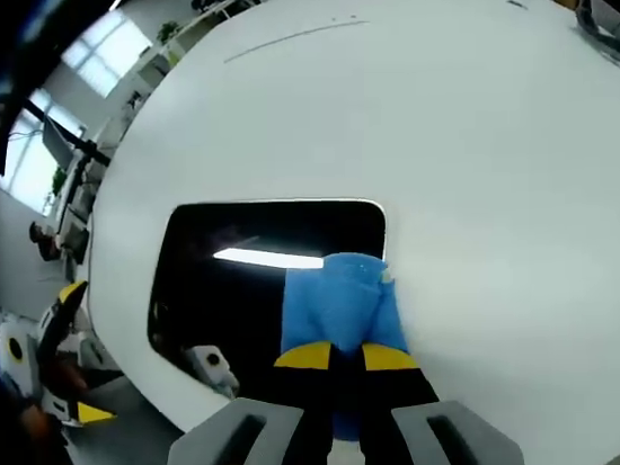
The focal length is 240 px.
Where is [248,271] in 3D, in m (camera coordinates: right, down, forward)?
(-0.046, 0.029, 0.171)

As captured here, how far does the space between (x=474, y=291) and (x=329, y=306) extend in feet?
0.288

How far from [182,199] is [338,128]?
0.621 feet

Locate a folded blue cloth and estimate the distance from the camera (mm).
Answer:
[338, 300], 108 mm

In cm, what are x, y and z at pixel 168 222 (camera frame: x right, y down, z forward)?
(-16.1, -1.2, 23.6)

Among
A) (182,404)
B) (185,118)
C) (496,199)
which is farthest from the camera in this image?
(185,118)

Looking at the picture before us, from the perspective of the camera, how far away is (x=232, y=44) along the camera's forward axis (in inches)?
16.84

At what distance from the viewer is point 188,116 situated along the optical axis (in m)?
0.331

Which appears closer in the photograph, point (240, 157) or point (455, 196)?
point (455, 196)

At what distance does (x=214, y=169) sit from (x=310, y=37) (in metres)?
0.268

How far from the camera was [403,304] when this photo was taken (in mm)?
129

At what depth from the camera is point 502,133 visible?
5.24 inches

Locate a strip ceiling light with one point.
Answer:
(267,259)

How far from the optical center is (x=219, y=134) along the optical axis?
0.860 feet

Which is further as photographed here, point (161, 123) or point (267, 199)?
point (161, 123)

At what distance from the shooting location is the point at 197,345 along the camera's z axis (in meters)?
0.171

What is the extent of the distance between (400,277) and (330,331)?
0.190 feet

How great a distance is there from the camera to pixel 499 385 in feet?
0.282

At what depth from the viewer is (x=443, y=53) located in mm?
183
